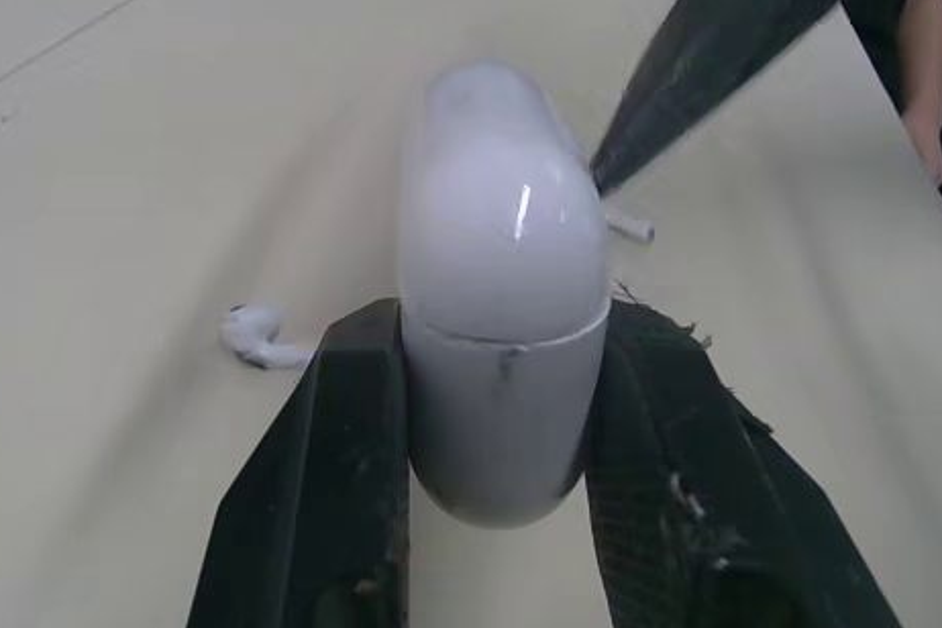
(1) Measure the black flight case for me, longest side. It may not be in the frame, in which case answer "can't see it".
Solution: can't see it
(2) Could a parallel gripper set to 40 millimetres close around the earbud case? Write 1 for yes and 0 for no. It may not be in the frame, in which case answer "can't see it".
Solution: 1
